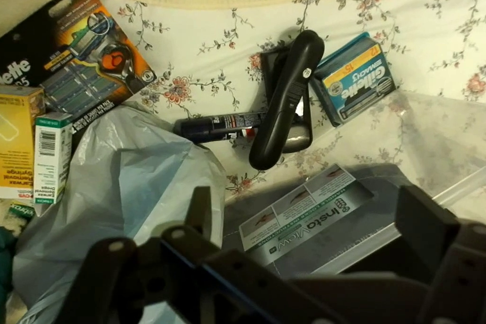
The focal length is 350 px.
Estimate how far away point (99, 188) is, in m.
0.432
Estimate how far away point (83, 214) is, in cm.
43.5
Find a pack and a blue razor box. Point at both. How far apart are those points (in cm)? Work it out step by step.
Pack: at (67, 52), depth ≈ 40.8 cm
Blue razor box: at (353, 82), depth ≈ 46.9 cm
Offset in the image plane ≈ 35.7 cm
Depth offset = 46.9 − 40.8 = 6.1 cm
Straight-line distance = √(offset in the image plane² + depth offset²) = √(35.7² + 6.1²) = 36.2 cm
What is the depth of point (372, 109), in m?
0.538
